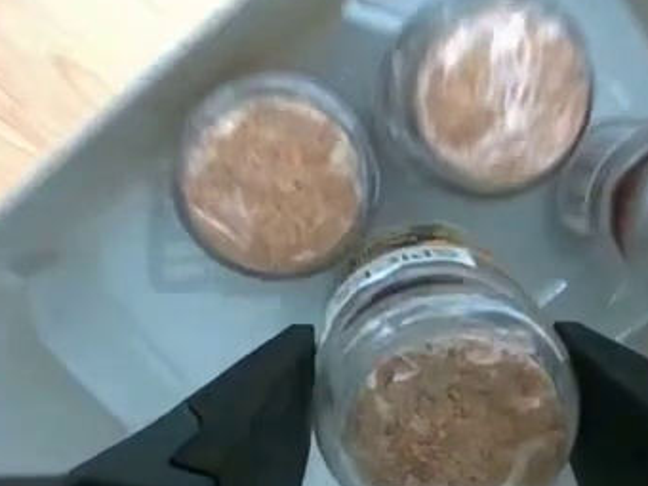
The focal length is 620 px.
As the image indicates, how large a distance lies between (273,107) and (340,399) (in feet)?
0.158

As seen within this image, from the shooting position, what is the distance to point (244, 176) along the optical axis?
105 mm

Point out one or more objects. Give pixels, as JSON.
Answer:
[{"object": "small round tan-topped glass jar", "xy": [443, 397]}]

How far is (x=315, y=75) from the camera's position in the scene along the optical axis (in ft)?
0.530

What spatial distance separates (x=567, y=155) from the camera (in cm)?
10.4

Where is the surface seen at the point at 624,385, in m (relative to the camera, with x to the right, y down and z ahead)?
(0.039, 0.018, 0.076)

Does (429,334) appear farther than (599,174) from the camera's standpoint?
No

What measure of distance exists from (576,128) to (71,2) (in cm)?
12.8

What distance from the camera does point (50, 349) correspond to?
0.581 ft

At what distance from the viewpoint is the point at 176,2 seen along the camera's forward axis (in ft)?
0.523

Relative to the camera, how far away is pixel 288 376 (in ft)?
0.275

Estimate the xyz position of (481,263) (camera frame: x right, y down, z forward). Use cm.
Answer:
(2.7, 0.4, 10.3)

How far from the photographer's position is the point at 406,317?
3.49 inches

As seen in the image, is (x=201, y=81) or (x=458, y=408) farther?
(x=201, y=81)

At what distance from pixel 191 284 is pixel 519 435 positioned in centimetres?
11.1

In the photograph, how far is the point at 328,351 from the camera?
9.5 centimetres

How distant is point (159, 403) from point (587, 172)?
0.430ft
